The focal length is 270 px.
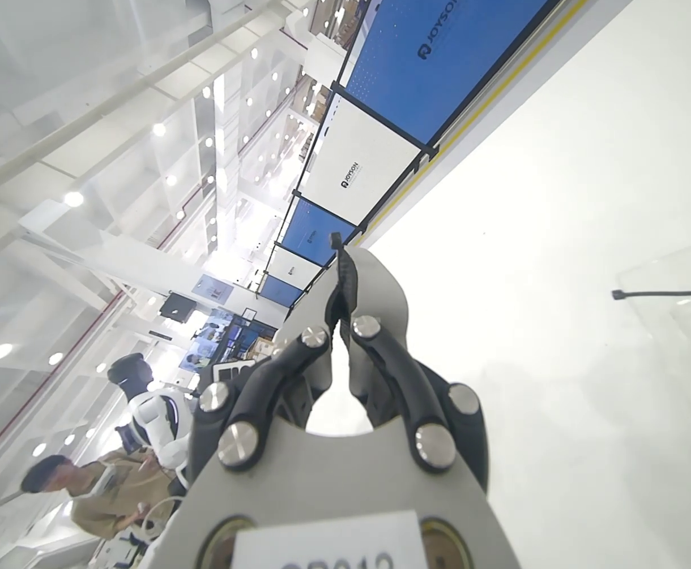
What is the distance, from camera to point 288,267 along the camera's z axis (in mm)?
4686

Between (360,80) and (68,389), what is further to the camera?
(68,389)

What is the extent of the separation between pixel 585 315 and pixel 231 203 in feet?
30.00

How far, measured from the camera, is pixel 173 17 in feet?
18.49

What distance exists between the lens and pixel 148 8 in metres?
5.13

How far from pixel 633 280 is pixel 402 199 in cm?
262.6

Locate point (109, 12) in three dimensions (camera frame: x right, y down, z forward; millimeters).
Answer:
(-4632, -5368, 4638)

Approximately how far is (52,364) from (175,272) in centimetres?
471.3

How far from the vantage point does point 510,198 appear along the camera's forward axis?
31.6 centimetres

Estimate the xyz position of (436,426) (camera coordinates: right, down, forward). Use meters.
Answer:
(0.026, 0.039, 0.073)

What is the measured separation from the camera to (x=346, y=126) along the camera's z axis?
2.37 m

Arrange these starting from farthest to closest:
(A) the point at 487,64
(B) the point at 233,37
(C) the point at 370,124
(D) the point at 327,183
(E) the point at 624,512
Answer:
1. (B) the point at 233,37
2. (D) the point at 327,183
3. (C) the point at 370,124
4. (A) the point at 487,64
5. (E) the point at 624,512

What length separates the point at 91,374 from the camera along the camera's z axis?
7368 millimetres

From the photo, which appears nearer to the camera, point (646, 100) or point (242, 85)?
point (646, 100)

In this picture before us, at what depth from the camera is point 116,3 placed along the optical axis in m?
4.67

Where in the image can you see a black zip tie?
(335, 241)

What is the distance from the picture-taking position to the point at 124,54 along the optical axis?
5.22 m

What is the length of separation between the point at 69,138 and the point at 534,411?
773.9 centimetres
